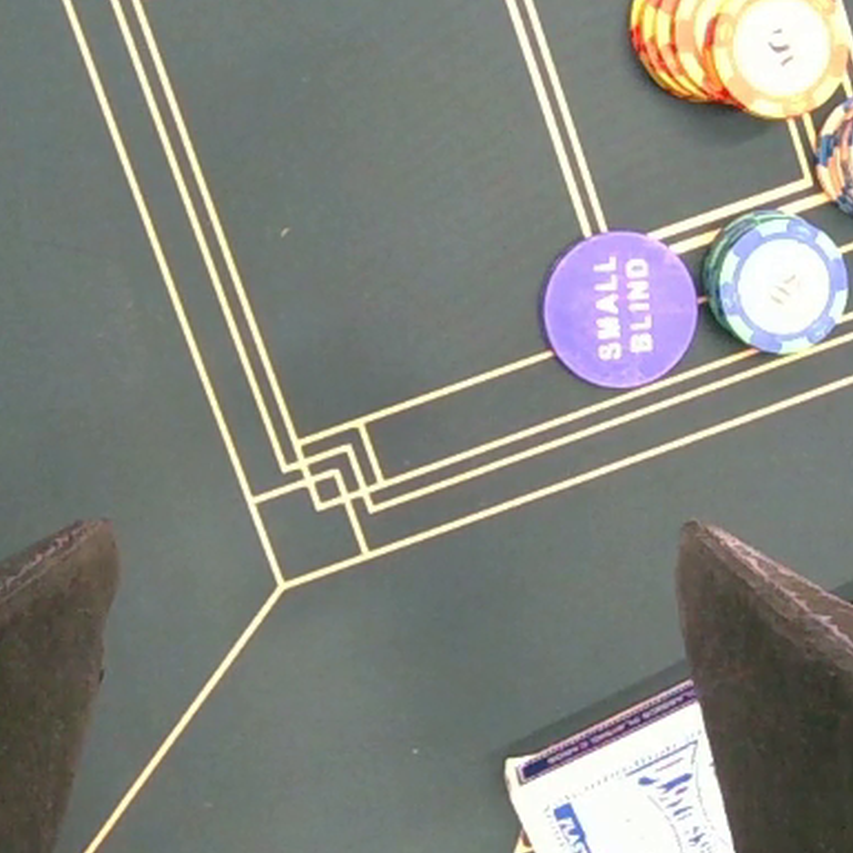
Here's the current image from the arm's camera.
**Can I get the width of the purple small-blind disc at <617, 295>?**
about 4.8 cm

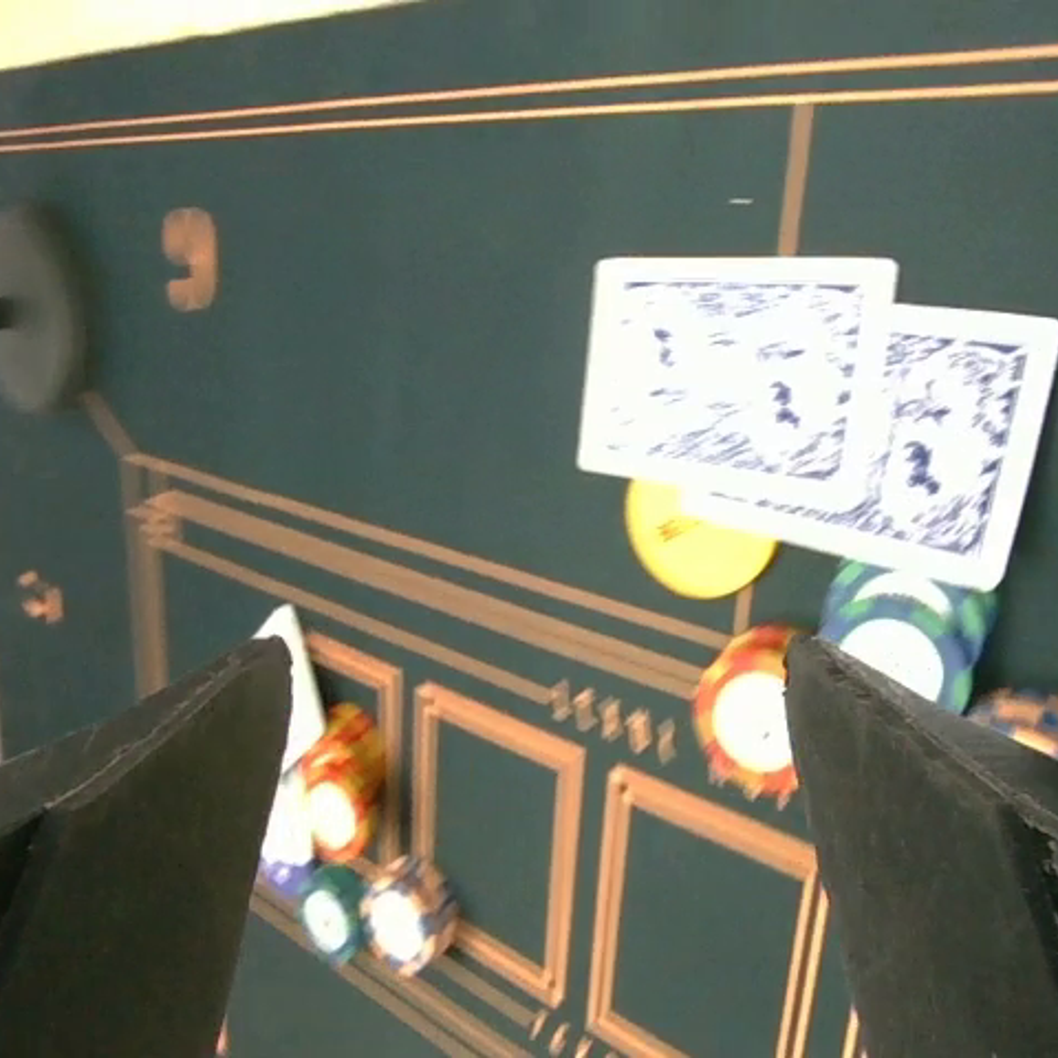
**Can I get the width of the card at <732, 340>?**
about 6.3 cm

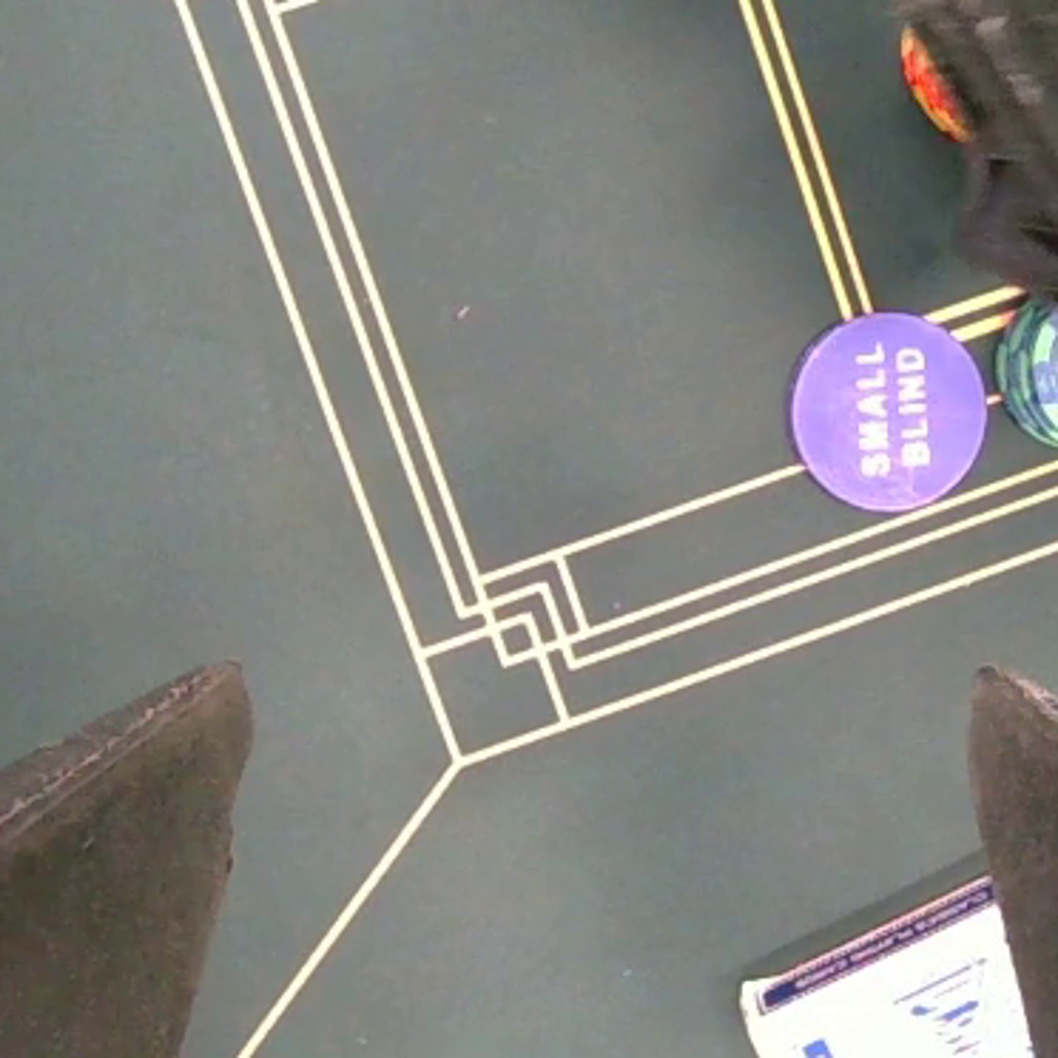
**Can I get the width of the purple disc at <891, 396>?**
about 4.7 cm

